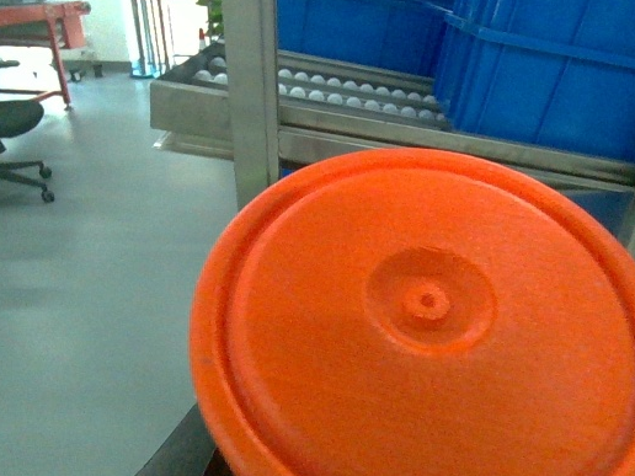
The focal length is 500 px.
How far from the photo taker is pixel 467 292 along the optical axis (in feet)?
0.217

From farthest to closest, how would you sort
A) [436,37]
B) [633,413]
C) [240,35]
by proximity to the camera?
[436,37]
[240,35]
[633,413]

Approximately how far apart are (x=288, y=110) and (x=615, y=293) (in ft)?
2.392

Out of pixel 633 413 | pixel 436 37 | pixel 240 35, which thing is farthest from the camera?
pixel 436 37

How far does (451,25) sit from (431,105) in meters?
0.166

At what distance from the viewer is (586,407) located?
6.1 cm

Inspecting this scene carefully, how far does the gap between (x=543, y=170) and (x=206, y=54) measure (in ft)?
2.261

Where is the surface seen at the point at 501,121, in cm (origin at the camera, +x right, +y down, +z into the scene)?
(29.2, -18.7, 78.4)

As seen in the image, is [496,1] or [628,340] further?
[496,1]

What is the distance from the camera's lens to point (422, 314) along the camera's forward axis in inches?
2.58

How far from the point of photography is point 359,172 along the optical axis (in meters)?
0.068

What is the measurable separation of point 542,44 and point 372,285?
77.9 centimetres

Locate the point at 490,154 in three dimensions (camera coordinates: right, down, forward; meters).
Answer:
(0.268, -0.131, 0.765)

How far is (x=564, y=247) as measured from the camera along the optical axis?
65 millimetres

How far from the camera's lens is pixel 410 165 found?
69 millimetres

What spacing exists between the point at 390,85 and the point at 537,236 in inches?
44.99

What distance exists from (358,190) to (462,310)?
2.1 cm

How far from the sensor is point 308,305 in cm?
6.6

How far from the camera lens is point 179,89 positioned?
0.735 metres

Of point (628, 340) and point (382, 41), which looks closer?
point (628, 340)

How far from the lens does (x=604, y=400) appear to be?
61mm

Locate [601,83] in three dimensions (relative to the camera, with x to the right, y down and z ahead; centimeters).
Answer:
(43.0, -23.6, 74.0)

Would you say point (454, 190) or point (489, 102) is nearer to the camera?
point (454, 190)
